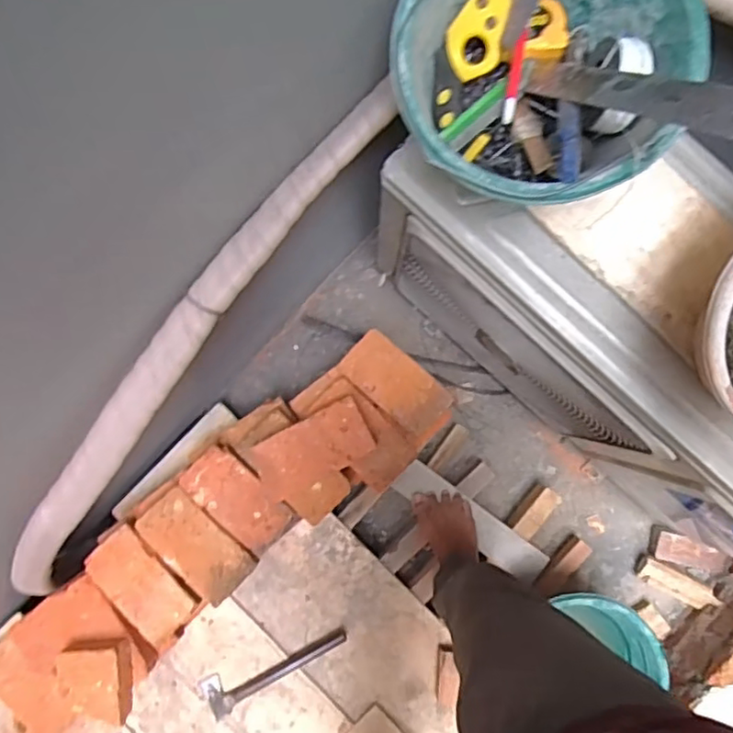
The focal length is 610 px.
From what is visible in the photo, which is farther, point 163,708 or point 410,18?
point 163,708

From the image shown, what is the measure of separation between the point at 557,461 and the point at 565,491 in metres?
0.063

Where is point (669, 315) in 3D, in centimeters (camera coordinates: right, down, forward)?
(34.8, -5.9, 70.2)

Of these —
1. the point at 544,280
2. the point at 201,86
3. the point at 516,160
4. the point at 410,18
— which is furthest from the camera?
the point at 201,86

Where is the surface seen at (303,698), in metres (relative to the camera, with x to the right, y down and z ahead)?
(-0.116, 0.614, 1.129)

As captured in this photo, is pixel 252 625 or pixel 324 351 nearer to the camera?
pixel 252 625

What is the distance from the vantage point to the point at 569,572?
1191 mm

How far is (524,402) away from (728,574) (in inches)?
20.39

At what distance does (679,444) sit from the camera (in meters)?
0.725

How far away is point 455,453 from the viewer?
120.4 cm

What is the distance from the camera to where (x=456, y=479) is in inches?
46.37

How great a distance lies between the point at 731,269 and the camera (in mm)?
546

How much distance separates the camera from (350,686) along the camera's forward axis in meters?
1.140

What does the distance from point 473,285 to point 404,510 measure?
2.125 feet

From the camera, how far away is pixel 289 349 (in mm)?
1270

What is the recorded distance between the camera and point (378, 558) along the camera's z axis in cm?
117.1

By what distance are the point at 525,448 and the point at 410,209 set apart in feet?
2.150

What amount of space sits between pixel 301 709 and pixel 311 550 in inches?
11.19

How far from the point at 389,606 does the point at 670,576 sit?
0.538 metres

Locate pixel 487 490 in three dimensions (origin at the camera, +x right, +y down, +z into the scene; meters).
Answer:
(0.245, 0.251, 1.240)

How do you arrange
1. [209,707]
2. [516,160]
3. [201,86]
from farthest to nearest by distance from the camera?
[209,707], [201,86], [516,160]

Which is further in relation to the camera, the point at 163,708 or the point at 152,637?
the point at 163,708

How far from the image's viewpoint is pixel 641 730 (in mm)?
393
